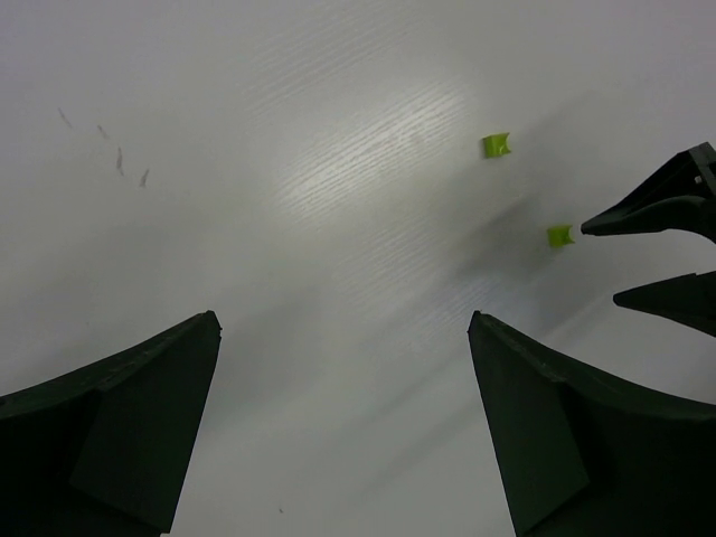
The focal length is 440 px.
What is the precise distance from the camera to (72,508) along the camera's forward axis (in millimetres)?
76

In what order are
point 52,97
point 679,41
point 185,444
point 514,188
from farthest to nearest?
point 679,41
point 514,188
point 52,97
point 185,444

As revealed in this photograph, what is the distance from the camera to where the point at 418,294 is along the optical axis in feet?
1.123

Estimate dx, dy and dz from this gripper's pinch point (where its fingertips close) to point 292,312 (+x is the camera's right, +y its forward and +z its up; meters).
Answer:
(-0.044, 0.168, -0.013)

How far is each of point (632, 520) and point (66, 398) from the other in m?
0.096

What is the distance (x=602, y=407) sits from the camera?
0.225 ft

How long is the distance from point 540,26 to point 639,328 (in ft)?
0.921

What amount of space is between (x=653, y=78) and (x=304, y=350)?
0.378 m

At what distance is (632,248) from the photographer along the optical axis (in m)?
0.393

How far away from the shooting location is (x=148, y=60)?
27.6cm

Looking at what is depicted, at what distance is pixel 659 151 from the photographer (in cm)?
39.0

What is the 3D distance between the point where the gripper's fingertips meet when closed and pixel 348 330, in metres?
0.183

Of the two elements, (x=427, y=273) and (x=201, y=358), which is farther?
(x=427, y=273)

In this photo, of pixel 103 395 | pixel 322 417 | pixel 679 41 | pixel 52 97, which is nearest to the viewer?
pixel 103 395

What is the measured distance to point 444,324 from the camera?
13.82 inches

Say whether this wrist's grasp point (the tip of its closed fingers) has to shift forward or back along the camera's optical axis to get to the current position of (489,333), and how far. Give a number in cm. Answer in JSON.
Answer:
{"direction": "back", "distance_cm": 2.2}

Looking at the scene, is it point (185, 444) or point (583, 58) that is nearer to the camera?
point (185, 444)

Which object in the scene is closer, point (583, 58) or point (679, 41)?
point (583, 58)

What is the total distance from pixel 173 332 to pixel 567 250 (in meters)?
0.343

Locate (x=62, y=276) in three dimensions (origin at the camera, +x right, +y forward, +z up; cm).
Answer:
(-19.1, 27.6, -0.5)

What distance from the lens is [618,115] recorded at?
1.226 feet

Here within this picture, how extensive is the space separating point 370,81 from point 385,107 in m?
0.021

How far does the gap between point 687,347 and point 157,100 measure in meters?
0.507

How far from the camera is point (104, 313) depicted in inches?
11.21

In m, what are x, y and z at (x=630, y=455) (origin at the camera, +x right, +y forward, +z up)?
(0.038, 0.061, -0.026)

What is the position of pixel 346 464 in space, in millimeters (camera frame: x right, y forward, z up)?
(-13, 342, -153)

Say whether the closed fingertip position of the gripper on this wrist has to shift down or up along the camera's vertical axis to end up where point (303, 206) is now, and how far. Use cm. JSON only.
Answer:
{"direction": "up", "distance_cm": 6.3}
